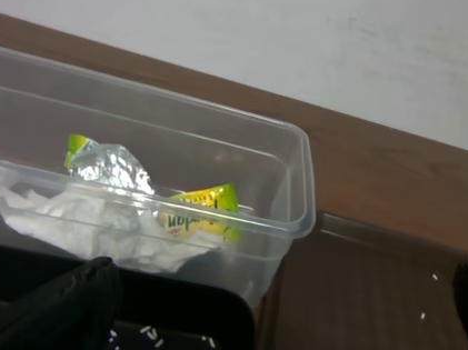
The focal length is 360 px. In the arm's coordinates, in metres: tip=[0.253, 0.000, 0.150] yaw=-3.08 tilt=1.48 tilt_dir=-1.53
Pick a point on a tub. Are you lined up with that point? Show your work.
Tub: pixel (296, 172)
Spot straight below the gripper: below the picture
Gap right in the picture ≈ 0.030 m
Gap up in the picture ≈ 0.168 m
Picture right, in the arm's axes = (cos(yaw), sin(yaw)) = (cos(-3.08), sin(-3.08)) = (-0.998, -0.062)
Picture up, in the arm's axes = (-sin(yaw), cos(yaw)) = (0.062, -0.998)
Move = gap right × picture right + gap up × picture up = 0.030 × (-0.998, -0.062) + 0.168 × (0.062, -0.998) = (-0.020, -0.170) m
New position = tip + move = (0.253, 0.000) + (-0.020, -0.170) = (0.233, -0.170) m
Length of the move = √((-0.020)² + (-0.170)²) = 0.171 m
Lined up (within 0.02 m)? 0.171 ≥ 0.02, so no
